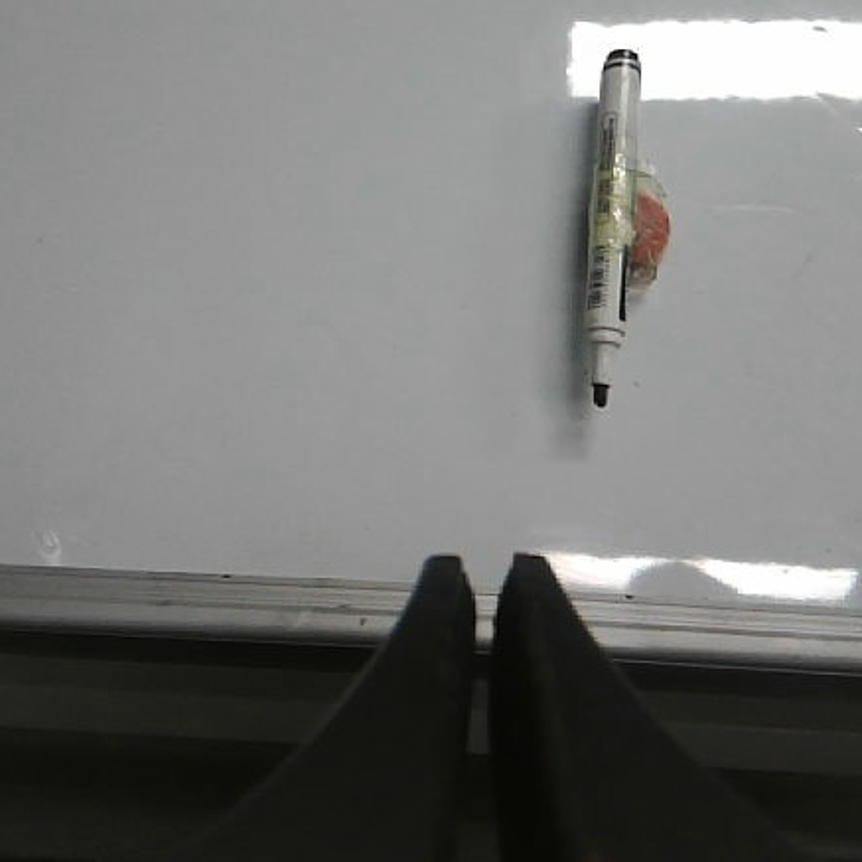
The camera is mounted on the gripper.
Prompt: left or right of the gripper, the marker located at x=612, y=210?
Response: Right

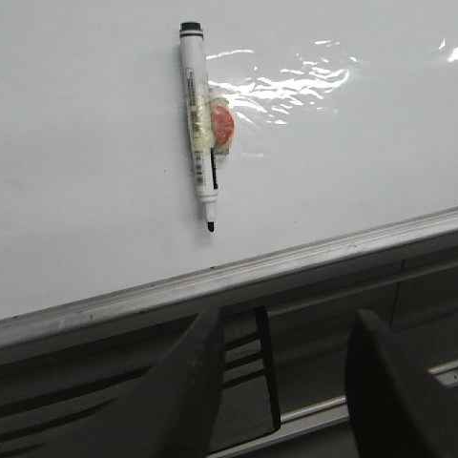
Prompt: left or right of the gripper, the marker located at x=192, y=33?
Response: Left

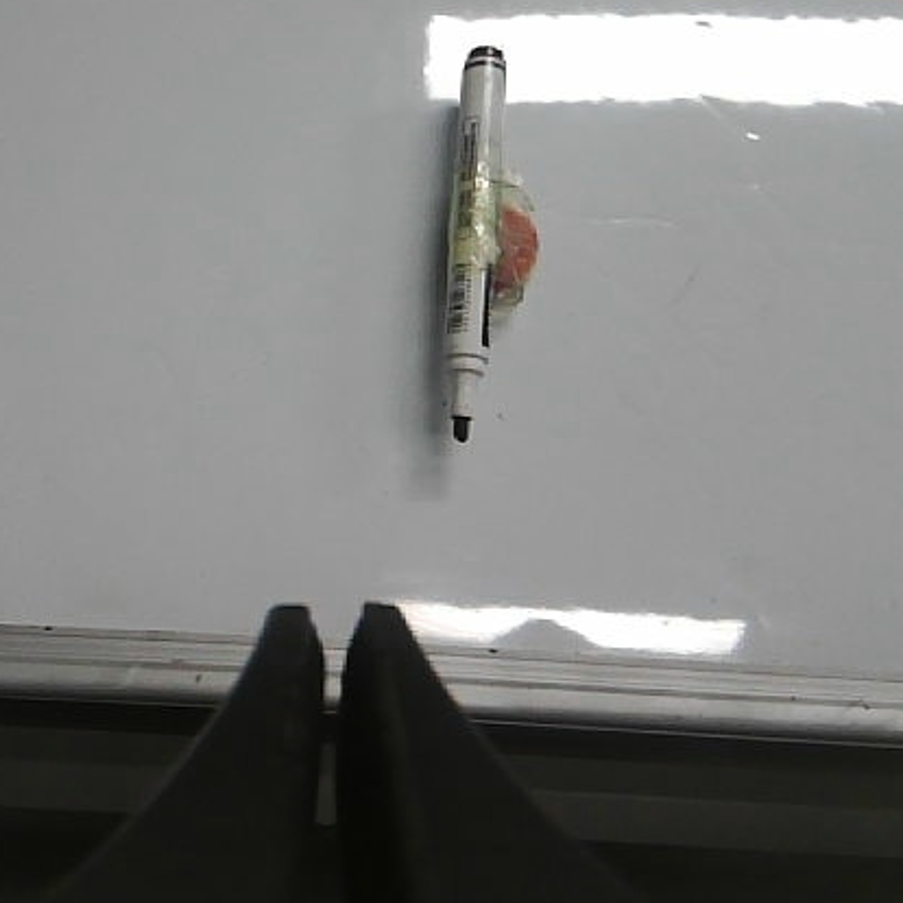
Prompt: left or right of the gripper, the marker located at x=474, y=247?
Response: Right

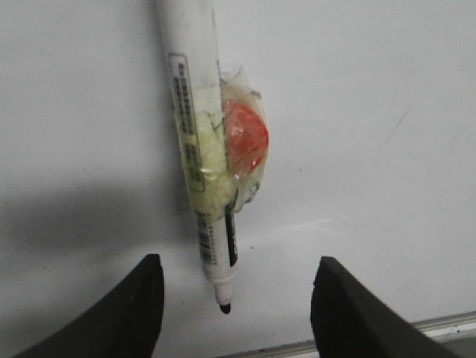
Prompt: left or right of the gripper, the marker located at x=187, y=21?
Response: Left

